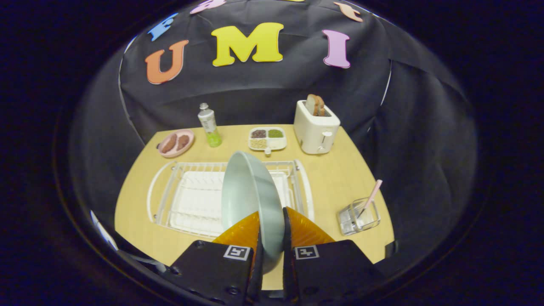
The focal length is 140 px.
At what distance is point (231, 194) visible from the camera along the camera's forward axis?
0.247 meters

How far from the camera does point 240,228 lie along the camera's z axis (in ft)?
0.317

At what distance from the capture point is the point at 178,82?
476mm

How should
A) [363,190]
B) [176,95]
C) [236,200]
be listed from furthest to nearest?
[176,95]
[363,190]
[236,200]

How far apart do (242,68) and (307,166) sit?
600 millimetres

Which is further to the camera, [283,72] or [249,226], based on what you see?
[283,72]

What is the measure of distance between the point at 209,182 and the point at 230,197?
0.209 m

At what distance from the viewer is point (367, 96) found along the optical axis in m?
0.650

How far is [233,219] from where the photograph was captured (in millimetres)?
231

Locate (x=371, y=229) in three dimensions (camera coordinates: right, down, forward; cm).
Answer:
(31.2, 27.3, 29.5)

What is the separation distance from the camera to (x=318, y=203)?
388 mm

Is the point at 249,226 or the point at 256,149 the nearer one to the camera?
the point at 249,226

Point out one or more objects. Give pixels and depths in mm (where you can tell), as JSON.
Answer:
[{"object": "small clear basket", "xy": [357, 219]}, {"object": "pale green plate", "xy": [250, 200]}, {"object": "white toaster", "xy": [316, 127], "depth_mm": 443}, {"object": "pink-handled spoon", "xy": [373, 194], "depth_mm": 263}, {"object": "white wire dish rack", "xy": [169, 191]}]

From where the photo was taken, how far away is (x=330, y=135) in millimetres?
461

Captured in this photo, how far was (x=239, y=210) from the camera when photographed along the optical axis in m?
0.232

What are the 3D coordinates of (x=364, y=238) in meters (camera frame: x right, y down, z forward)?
(0.274, 0.292, 0.277)

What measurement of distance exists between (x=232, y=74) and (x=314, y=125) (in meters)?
0.492

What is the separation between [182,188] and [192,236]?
0.647 ft
